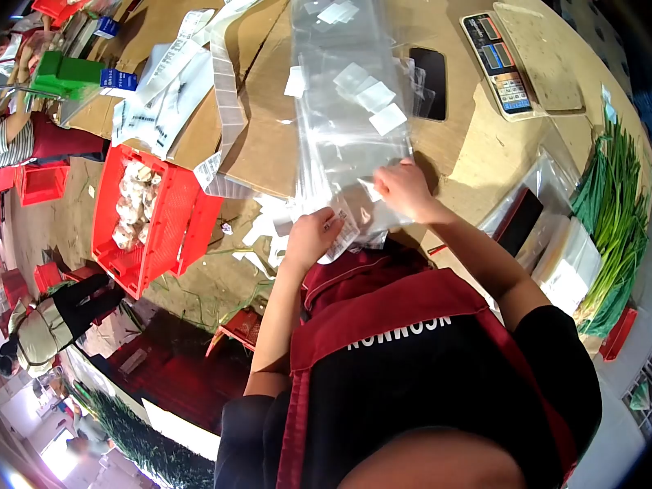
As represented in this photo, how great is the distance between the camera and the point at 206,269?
61.47 inches

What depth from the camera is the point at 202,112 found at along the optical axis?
1.510ft

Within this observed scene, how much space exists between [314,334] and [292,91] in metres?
0.446

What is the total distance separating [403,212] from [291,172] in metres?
0.236

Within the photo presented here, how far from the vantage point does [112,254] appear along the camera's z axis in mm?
955

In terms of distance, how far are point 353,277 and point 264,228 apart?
1024 mm

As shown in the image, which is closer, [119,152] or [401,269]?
[401,269]

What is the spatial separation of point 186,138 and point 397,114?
46.0cm

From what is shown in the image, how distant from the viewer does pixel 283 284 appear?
1.244 feet

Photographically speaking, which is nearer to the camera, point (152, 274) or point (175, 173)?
point (175, 173)

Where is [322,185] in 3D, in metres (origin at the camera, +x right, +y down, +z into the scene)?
(-0.006, -0.117, 0.485)

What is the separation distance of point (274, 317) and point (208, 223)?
3.884 feet

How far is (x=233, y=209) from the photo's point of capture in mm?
1435

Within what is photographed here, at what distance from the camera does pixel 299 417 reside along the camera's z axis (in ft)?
0.598

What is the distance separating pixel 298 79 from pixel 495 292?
1.749ft

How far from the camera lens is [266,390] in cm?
30.0

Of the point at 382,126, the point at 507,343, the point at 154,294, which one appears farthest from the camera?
the point at 154,294

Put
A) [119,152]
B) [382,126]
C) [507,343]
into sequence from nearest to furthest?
[507,343] → [382,126] → [119,152]

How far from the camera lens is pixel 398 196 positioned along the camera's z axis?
40.3cm

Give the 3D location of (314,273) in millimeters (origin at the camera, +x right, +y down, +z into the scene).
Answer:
(-24, 61, 518)

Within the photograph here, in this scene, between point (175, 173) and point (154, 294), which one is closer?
point (175, 173)

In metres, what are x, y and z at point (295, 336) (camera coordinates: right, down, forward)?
(-0.039, 0.120, 0.309)

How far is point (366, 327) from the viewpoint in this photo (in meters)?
0.233
